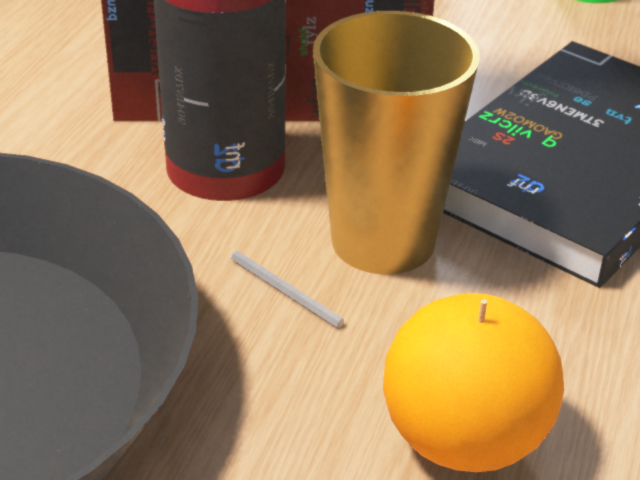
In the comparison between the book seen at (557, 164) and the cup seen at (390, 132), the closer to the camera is the cup.
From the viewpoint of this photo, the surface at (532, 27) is 80.2 cm away.
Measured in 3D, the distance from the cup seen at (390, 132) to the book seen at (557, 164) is 14.1 cm.
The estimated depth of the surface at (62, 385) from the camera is 53.5 cm.
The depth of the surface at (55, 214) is 59.6 cm.
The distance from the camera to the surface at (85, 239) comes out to 59.0 cm.
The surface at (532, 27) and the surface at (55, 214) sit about 36.1 cm from each other.
